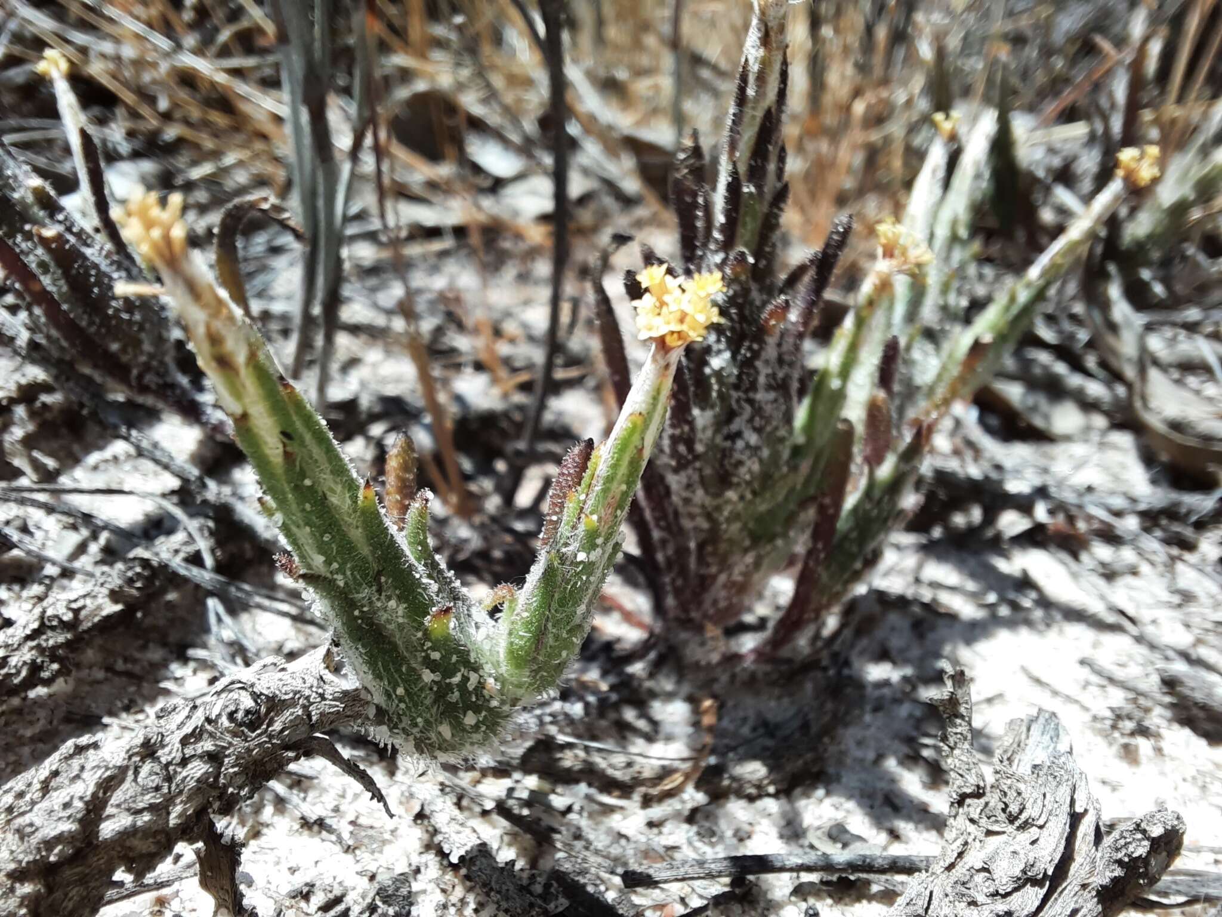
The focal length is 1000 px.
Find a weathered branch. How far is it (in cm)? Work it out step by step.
Location: (776, 866)
Edge pixels: (622, 873), (932, 858)
Size in the image = sqrt((932 - 622)^2 + (873 - 858)^2) = 310 px
True size: about 3.8 cm
Distance = focal length * true size / size in the image = 1000 * 3.8 / 310 = 12.3 cm
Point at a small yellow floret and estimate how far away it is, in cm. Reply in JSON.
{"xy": [676, 306], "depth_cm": 9.9}
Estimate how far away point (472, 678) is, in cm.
11.0
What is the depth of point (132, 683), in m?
0.135
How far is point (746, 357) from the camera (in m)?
0.134
